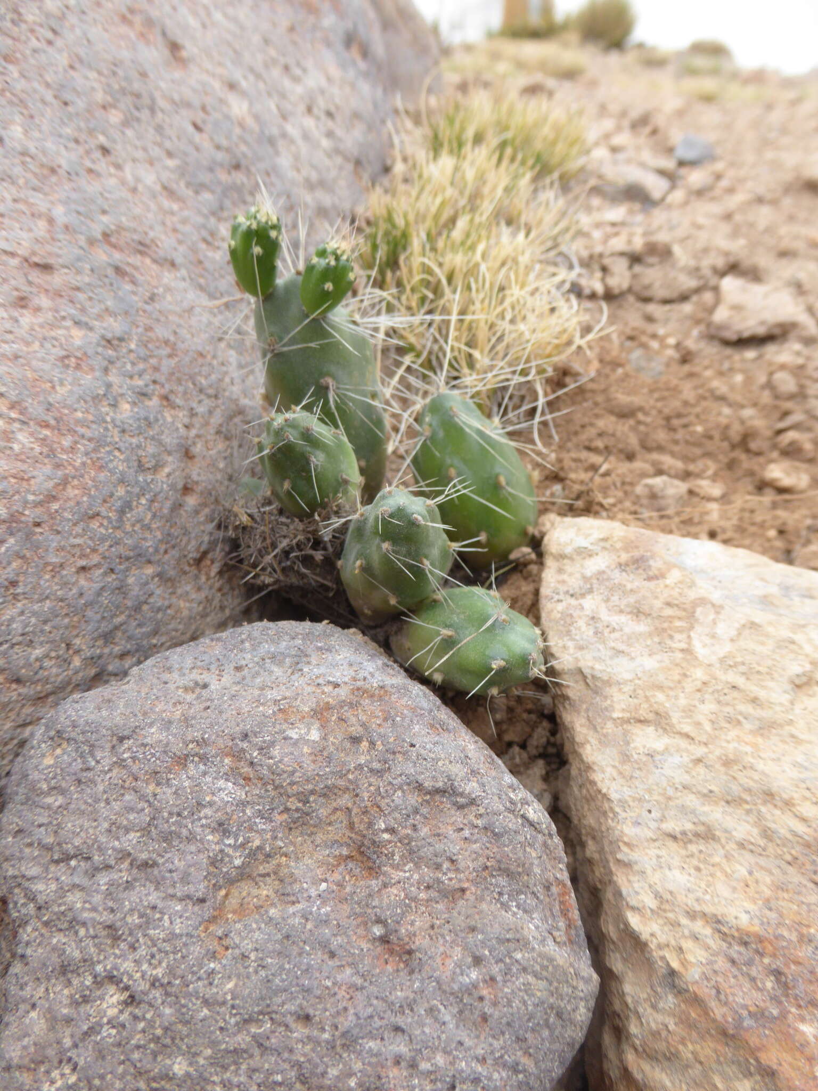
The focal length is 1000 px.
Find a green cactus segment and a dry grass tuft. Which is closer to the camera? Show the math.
Green cactus segment: at (323, 373), depth ≈ 26.0 cm
Dry grass tuft: at (479, 244), depth ≈ 35.8 cm
Compare the depths: 26.0 < 35.8
Closer to the camera: green cactus segment
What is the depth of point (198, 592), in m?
0.264
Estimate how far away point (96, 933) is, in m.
0.197
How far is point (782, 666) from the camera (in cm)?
24.2
